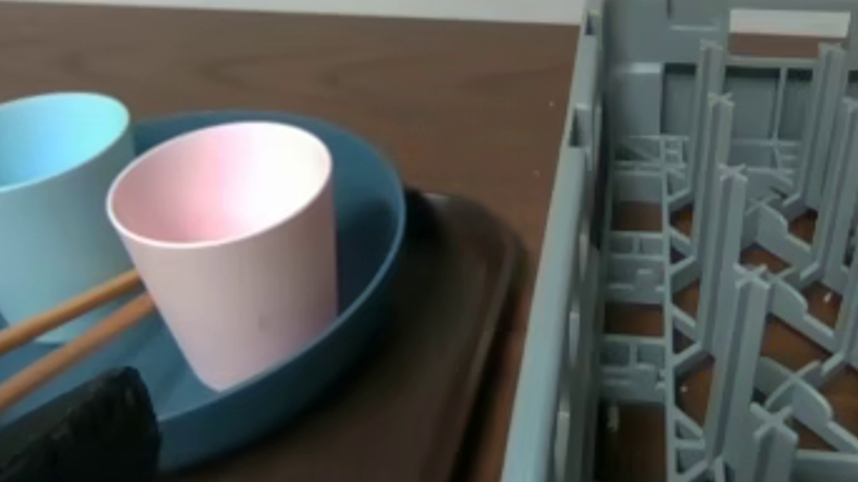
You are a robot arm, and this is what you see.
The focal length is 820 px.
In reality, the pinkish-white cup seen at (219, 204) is 6.8 cm wide.
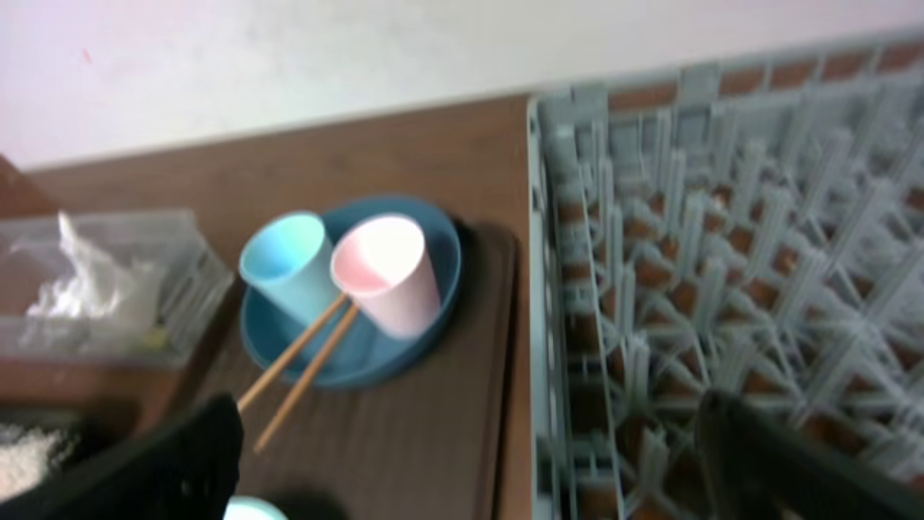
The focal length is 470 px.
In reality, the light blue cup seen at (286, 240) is 9.1 cm wide.
